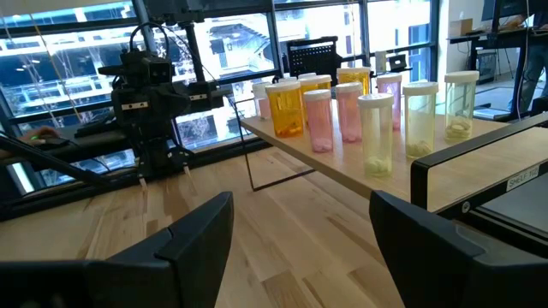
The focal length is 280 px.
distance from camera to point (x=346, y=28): 3.96 metres
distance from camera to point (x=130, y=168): 0.72 metres
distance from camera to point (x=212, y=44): 3.49 metres
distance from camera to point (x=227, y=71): 3.64 metres
